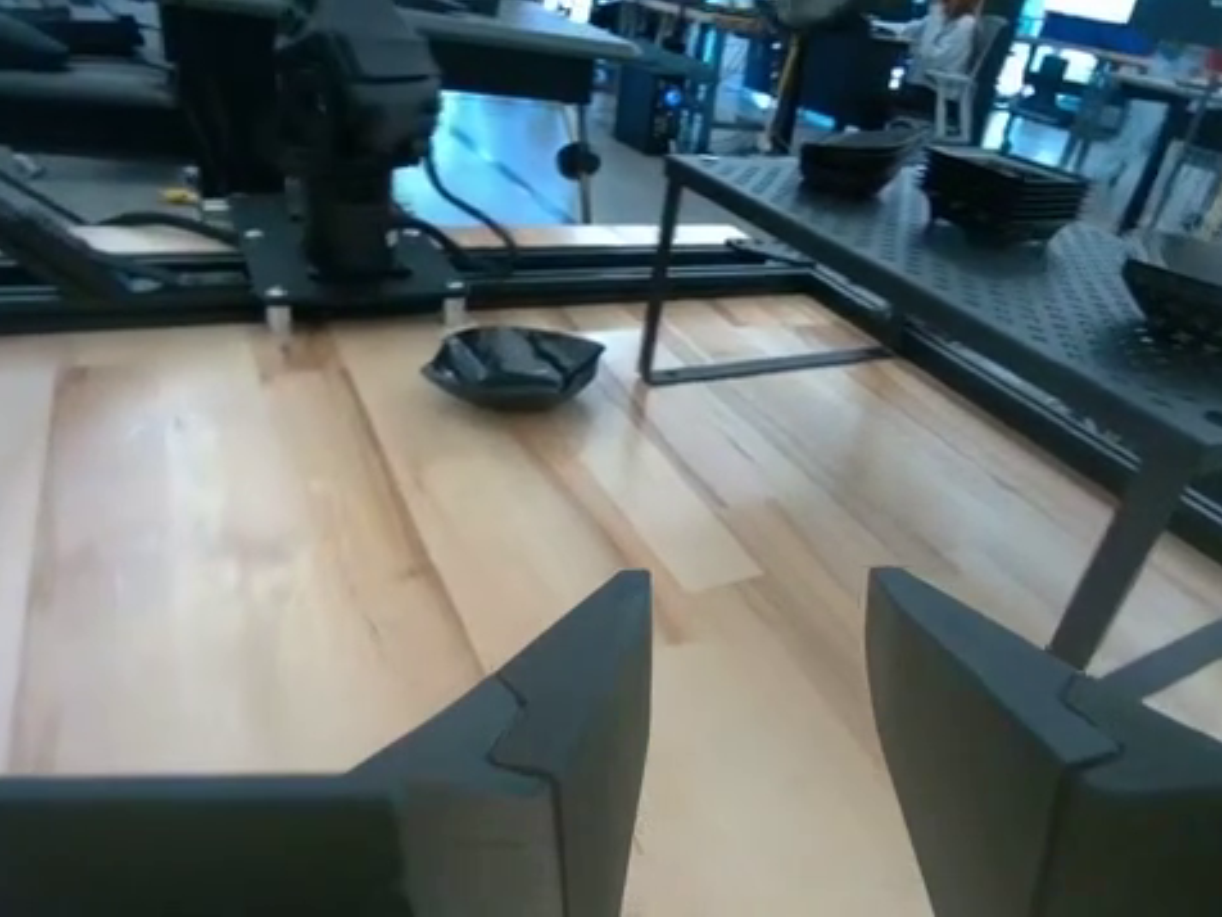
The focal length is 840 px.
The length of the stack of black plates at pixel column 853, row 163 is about 2 inches.
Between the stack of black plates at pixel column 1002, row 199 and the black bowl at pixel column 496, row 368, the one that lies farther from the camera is the black bowl.
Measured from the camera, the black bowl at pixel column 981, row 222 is 15 inches away.
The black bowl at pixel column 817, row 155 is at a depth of 17 inches.
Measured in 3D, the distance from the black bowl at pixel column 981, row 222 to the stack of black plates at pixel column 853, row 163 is 3 inches.
